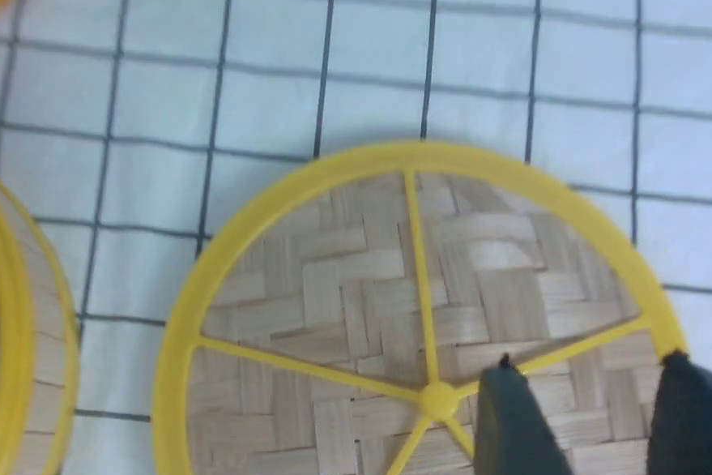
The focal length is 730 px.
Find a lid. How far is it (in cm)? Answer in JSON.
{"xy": [337, 282], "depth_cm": 30.8}
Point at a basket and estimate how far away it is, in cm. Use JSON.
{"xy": [5, 282], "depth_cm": 27.1}
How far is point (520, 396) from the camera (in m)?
0.100
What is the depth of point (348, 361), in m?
0.298
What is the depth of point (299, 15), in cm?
36.6
